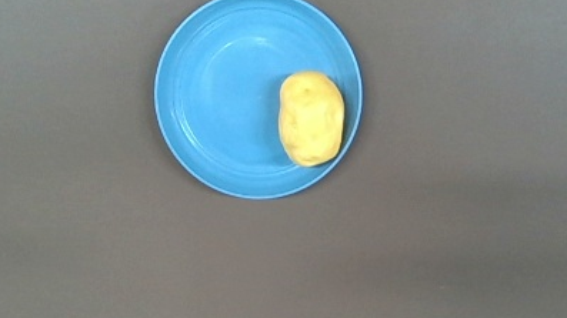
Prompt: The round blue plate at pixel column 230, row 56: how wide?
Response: About 7.9 in.

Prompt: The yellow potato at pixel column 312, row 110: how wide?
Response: About 2.4 in.

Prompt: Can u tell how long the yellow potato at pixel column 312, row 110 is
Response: About 3.5 in.

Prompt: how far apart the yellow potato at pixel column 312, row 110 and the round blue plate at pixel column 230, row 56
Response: About 4.1 in.

